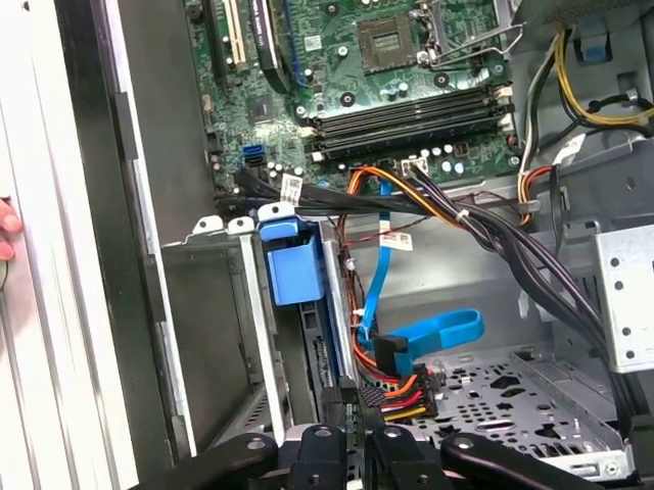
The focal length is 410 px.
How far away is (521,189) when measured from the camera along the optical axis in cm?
29.8

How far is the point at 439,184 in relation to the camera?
0.323 meters

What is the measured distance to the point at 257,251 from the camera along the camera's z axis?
202mm

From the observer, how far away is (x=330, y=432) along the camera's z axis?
0.371ft

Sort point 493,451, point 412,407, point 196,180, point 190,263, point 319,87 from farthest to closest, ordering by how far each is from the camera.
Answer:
1. point 319,87
2. point 196,180
3. point 190,263
4. point 412,407
5. point 493,451

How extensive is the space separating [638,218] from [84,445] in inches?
18.42

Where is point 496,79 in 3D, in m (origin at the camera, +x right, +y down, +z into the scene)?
(0.134, -0.135, 0.315)

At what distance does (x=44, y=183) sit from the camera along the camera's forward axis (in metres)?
0.379

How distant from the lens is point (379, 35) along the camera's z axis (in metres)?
0.322

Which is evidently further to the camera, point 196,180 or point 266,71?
point 196,180

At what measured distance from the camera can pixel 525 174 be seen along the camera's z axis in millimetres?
298

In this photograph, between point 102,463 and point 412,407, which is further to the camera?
point 102,463

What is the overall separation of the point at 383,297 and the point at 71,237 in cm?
29.5

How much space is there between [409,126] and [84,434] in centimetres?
40.6

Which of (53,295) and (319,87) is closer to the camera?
(319,87)

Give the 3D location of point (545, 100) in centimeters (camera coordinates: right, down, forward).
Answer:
(17.4, -11.9, 31.7)

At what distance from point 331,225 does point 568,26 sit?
22.9 centimetres

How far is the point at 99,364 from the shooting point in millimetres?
377

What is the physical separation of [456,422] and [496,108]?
22.4cm

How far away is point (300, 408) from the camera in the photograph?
197mm

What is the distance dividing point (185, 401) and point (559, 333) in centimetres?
27.1

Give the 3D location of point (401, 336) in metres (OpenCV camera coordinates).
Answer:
(0.040, 0.045, 0.213)

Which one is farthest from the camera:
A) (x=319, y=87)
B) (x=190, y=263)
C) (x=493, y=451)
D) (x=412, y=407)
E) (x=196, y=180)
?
(x=319, y=87)
